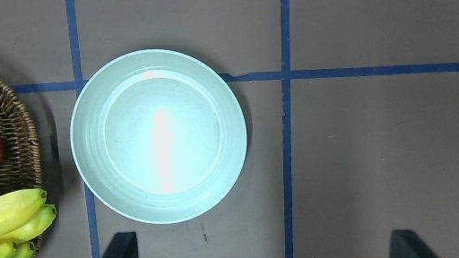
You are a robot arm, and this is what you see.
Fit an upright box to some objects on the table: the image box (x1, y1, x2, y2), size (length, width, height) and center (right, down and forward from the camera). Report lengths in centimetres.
light green plate: [70, 49, 247, 224], [19.2, 19.0, 2.4], [-7.9, 1.0, 48.1] cm

